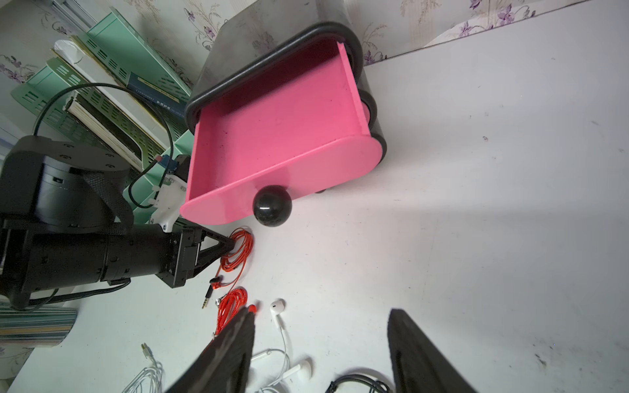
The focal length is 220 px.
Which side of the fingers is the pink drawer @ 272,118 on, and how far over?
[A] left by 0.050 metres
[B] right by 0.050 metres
A
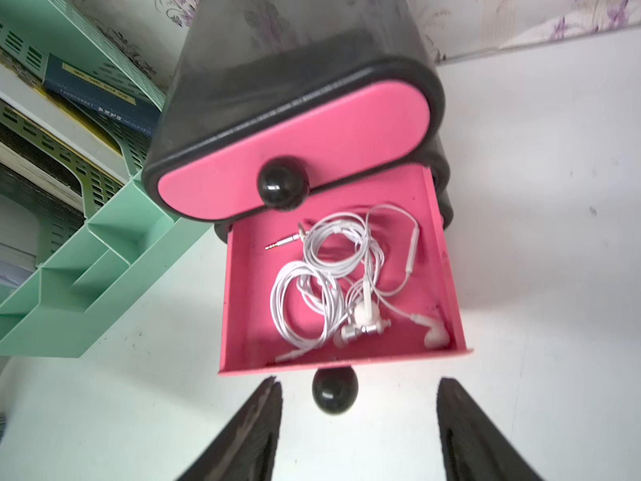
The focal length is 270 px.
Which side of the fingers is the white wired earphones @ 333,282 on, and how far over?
Left by 0.016 metres.
